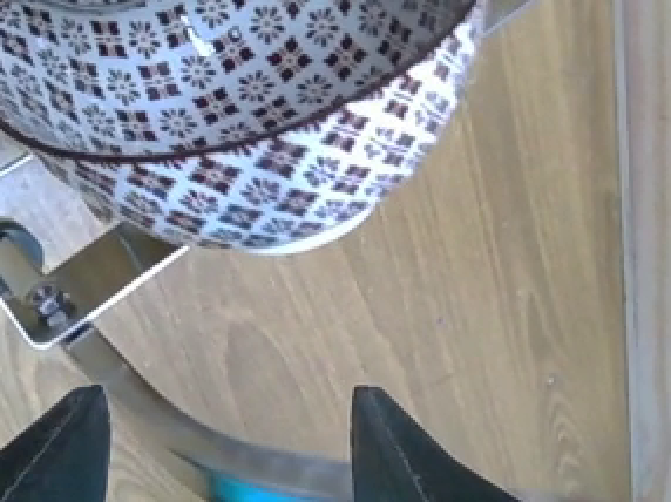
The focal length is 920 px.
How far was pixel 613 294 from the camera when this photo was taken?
49.6cm

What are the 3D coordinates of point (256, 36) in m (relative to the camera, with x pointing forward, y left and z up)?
(0.257, 0.022, 0.059)

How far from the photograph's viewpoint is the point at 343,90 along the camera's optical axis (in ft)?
0.810

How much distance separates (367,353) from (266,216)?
0.230m

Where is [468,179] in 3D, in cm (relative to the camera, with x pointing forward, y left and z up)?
(40.3, -5.6, 3.0)

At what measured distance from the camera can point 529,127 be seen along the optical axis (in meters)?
0.413

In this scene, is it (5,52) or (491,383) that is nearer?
(5,52)

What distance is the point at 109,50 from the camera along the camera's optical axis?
0.240m

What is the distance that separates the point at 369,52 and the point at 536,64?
0.176m

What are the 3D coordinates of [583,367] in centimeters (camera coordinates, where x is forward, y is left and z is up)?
(50.6, -13.3, -6.3)

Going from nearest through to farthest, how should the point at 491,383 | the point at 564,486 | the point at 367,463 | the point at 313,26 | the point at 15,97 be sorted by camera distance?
1. the point at 367,463
2. the point at 15,97
3. the point at 313,26
4. the point at 491,383
5. the point at 564,486

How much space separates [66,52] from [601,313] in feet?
1.145

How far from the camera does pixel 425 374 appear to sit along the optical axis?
0.434m

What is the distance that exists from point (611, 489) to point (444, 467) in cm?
50.8

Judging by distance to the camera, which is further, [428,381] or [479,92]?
[428,381]

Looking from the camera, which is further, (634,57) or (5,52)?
(634,57)

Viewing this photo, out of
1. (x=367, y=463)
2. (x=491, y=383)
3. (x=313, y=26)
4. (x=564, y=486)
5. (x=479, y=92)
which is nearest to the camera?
(x=367, y=463)

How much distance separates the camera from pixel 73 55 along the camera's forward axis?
23.1 cm

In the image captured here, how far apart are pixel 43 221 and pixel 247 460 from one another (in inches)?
5.88

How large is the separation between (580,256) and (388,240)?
0.419 ft

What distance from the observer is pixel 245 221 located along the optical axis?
18.4 centimetres

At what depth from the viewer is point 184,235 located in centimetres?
19.2

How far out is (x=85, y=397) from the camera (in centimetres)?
13.6
